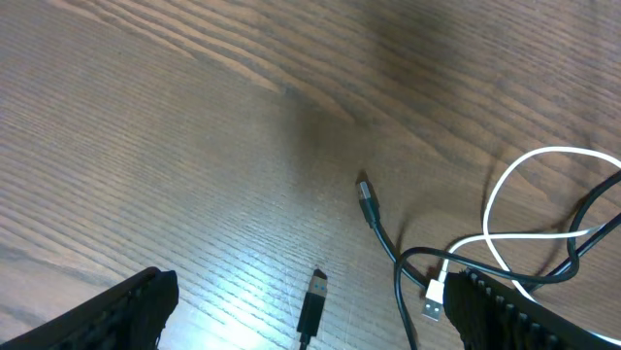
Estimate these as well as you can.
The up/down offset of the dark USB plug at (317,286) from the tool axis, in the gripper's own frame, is 11 cm down.
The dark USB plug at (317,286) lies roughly 15 cm from the fingertips.
